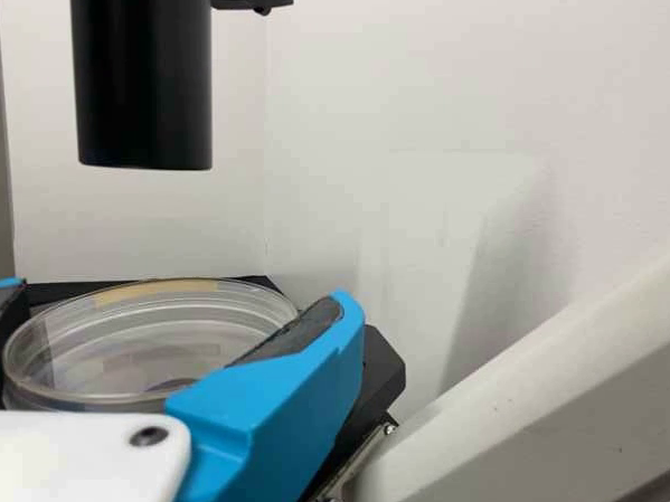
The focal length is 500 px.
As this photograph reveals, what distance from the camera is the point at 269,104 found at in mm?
977

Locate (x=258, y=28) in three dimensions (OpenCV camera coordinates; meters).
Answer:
(-0.144, -0.420, 0.961)

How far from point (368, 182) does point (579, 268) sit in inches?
11.81

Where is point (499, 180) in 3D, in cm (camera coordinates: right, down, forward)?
(11.3, -4.9, 34.9)

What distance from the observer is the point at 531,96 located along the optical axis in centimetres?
31.7

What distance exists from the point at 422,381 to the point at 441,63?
0.28 m

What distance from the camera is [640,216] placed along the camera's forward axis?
0.824 feet

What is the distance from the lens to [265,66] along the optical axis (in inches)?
38.66

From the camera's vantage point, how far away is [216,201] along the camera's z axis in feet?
3.33

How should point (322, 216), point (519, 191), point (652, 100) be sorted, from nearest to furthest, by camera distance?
point (652, 100)
point (519, 191)
point (322, 216)

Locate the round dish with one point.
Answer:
(147,348)

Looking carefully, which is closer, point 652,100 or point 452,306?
point 652,100

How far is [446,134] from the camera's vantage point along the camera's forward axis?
407 mm

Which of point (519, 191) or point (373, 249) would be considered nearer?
point (519, 191)

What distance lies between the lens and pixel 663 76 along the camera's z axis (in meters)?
0.24

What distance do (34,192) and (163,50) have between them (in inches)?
34.69

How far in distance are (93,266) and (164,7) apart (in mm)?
911

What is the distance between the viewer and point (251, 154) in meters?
1.02
